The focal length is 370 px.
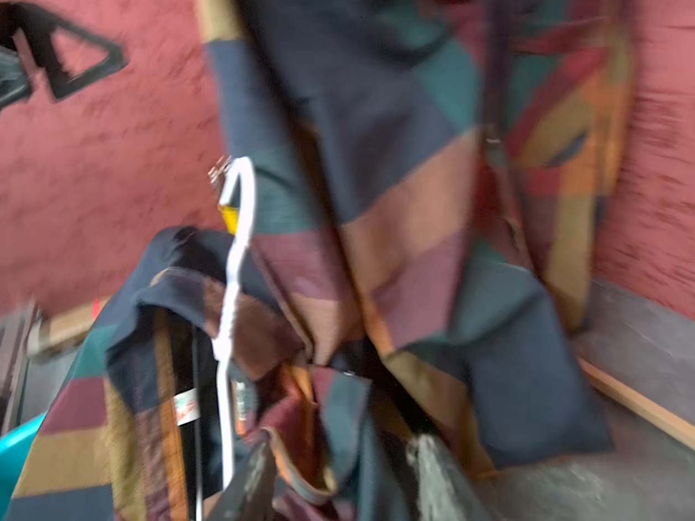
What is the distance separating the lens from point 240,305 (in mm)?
246

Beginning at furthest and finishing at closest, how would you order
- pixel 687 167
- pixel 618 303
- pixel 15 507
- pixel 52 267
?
pixel 52 267, pixel 618 303, pixel 687 167, pixel 15 507

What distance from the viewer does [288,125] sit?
0.22 m

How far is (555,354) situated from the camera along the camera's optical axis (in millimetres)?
276

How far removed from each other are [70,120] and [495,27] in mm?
637

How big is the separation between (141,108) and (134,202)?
15.9 centimetres

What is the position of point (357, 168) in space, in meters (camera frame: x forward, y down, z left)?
(0.238, -0.055, -0.006)

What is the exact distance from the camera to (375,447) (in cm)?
18.9

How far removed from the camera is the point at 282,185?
215mm

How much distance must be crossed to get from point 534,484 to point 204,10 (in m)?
0.41

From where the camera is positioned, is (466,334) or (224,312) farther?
(466,334)

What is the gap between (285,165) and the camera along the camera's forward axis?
0.21m

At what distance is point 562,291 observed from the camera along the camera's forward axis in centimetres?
34.5

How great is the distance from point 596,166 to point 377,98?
0.26 m

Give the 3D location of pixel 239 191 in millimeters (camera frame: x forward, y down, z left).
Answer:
(228, -40, 67)

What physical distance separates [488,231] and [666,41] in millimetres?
266

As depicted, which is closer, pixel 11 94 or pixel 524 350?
pixel 11 94

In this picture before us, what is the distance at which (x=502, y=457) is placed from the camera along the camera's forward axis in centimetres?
31.6

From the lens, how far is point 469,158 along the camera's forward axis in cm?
25.8

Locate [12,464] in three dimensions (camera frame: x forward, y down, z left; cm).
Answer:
(32.2, 16.5, 29.1)

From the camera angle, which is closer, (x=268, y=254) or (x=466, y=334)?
(x=268, y=254)

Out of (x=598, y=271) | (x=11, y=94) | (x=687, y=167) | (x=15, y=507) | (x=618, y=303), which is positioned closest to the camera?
(x=11, y=94)

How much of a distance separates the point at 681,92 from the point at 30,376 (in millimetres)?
855
